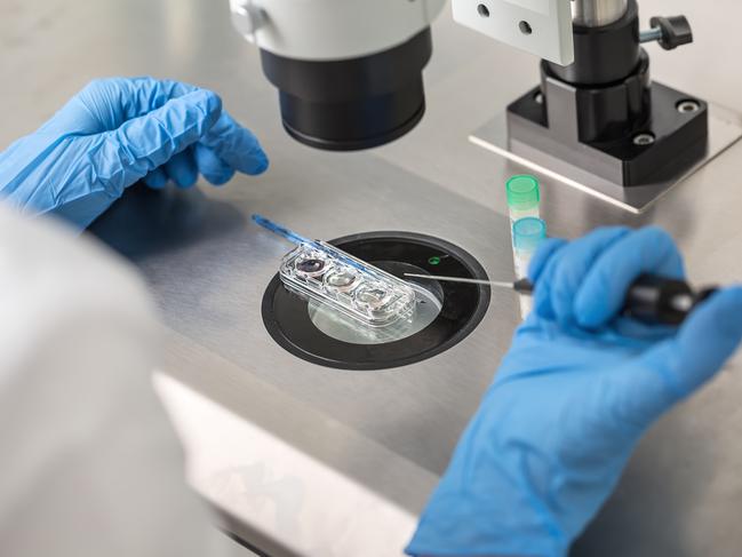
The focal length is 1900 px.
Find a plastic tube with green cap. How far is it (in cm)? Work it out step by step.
Pixel: (523, 197)
Edges: (521, 174), (524, 217)
Span in pixels = √((524 - 521)² + (217 - 174)²) = 43 px
Physical span ≈ 2.0 cm
Distance from the camera = focal length × physical span / span in pixels = 1900 × 2.0 / 43 = 88.4 cm
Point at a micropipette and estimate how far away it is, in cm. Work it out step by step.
Pixel: (638, 296)
Edges: (405, 273), (711, 294)
Span in pixels = √((711 - 405)² + (294 - 273)²) = 307 px
Physical span ≈ 11.5 cm
Distance from the camera = focal length × physical span / span in pixels = 1900 × 11.5 / 307 = 71.2 cm
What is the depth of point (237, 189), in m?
0.946
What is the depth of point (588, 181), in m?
0.909
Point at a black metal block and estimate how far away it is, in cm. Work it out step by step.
Pixel: (613, 154)
Edges: (508, 122), (707, 143)
Span in pixels = √((707 - 508)² + (143 - 122)²) = 200 px
Physical span ≈ 9.6 cm
Distance from the camera = focal length × physical span / span in pixels = 1900 × 9.6 / 200 = 91.2 cm
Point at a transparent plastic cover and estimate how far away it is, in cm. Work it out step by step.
Pixel: (346, 284)
Edges: (284, 257), (413, 311)
Span in pixels = √((413 - 284)² + (311 - 257)²) = 140 px
Physical span ≈ 6.4 cm
Distance from the camera = focal length × physical span / span in pixels = 1900 × 6.4 / 140 = 86.9 cm
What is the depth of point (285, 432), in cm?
80.2
